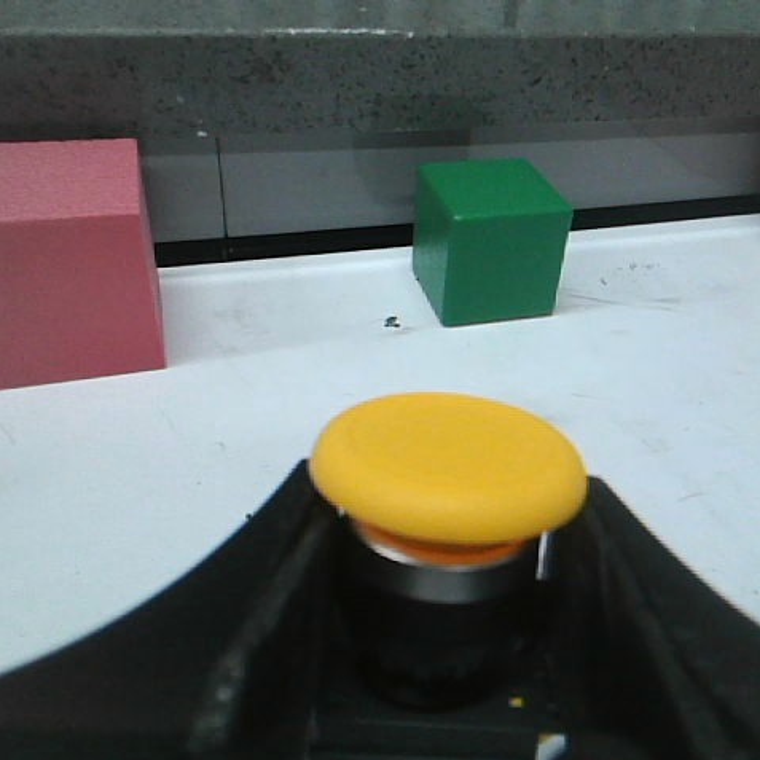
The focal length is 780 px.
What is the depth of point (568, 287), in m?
0.342
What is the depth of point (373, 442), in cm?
10.9
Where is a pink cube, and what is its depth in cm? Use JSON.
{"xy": [51, 266], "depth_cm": 24.0}
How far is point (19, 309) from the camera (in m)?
0.244
